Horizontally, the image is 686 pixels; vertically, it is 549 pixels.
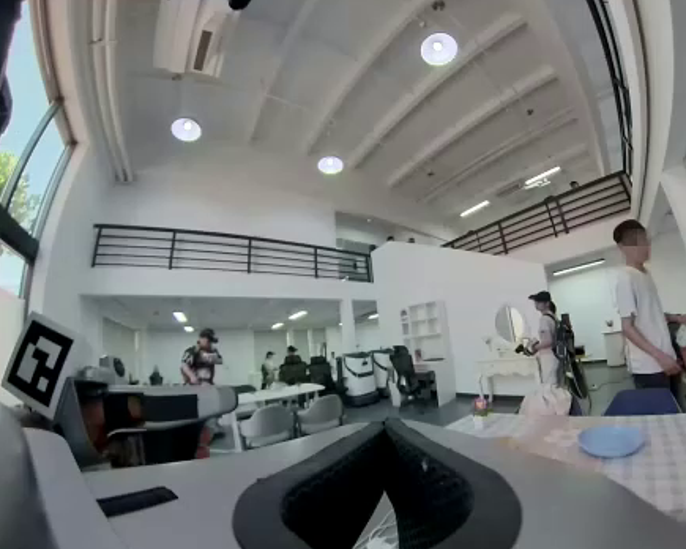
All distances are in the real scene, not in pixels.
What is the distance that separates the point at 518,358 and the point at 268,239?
5049 millimetres

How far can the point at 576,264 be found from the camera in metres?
3.647

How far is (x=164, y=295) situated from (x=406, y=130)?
6.336m

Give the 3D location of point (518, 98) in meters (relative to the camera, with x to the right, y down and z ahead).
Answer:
(3.650, -4.104, 3.856)

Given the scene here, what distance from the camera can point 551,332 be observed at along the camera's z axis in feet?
5.834

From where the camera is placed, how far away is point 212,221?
4.754 metres

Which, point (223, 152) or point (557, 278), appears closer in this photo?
point (557, 278)

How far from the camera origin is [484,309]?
336.5cm

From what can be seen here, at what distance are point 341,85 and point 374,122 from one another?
54.61 inches

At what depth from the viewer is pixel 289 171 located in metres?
5.946

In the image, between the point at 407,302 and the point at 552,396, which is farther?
the point at 407,302

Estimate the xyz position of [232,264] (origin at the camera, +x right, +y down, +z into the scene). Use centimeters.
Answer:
(-222.5, -23.5, 471.2)

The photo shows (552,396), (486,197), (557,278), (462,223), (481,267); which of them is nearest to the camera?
(552,396)

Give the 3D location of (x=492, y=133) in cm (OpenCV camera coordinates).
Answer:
(365.5, -377.3, 498.6)

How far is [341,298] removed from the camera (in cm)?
545.3

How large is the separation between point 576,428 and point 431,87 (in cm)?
594.2

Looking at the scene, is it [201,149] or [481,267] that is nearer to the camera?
[481,267]

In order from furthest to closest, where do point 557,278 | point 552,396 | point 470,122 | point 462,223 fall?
point 462,223, point 470,122, point 557,278, point 552,396

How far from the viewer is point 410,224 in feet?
24.803

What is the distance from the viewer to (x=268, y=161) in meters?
5.760

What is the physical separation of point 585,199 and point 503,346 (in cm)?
347.3

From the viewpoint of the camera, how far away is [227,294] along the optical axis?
4370 mm

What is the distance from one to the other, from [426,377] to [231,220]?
16.156 feet
